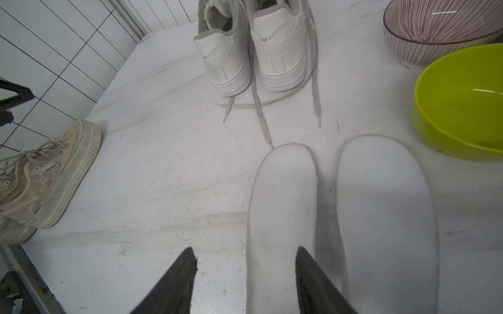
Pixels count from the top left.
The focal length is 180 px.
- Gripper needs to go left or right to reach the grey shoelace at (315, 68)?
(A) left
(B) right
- (B) right
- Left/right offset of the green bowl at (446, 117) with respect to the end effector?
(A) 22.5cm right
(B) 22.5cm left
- (A) 22.5cm right
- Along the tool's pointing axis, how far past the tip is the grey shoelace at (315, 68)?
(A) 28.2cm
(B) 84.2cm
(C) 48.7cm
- (A) 28.2cm
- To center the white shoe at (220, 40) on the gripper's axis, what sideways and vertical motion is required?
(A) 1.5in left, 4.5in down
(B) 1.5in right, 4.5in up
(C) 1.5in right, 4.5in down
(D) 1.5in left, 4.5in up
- (D) 1.5in left, 4.5in up
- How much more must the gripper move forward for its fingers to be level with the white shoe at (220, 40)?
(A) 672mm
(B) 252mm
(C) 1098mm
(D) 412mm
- (B) 252mm
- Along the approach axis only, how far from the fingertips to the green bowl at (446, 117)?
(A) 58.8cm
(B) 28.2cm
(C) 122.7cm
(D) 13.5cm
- (D) 13.5cm
